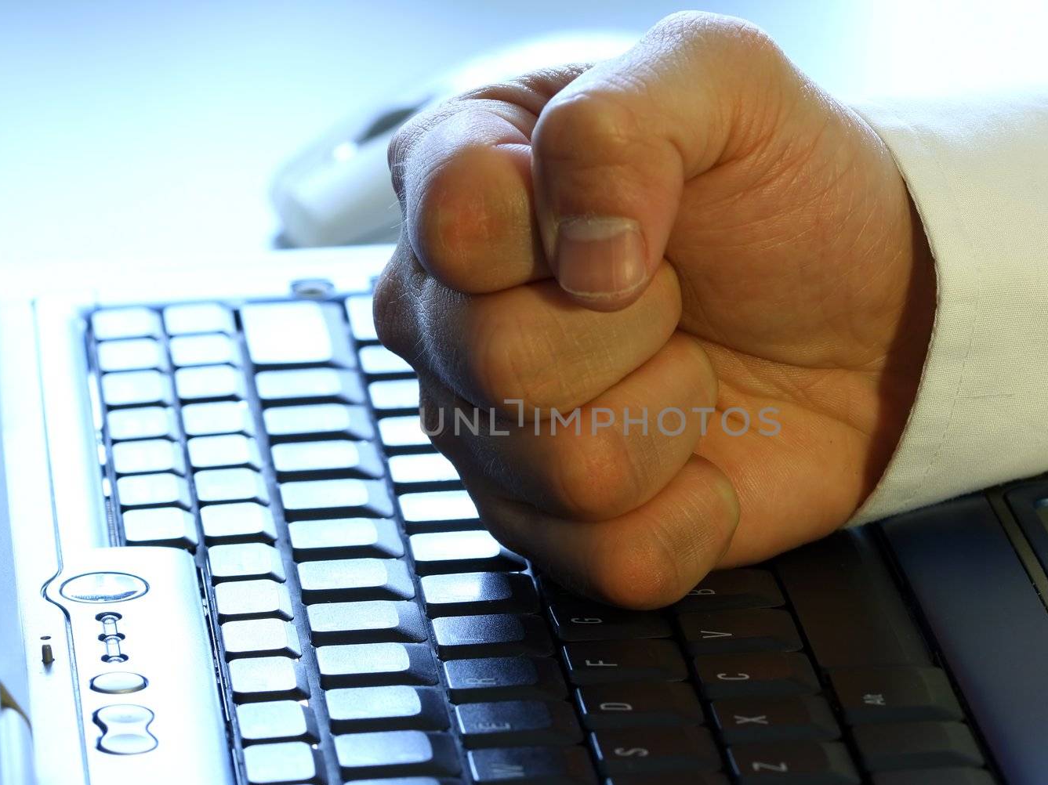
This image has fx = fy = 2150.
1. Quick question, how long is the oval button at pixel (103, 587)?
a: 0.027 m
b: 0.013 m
b
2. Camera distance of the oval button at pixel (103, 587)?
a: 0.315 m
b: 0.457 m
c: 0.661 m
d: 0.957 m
a
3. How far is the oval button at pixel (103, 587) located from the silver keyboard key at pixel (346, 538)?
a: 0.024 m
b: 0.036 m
b
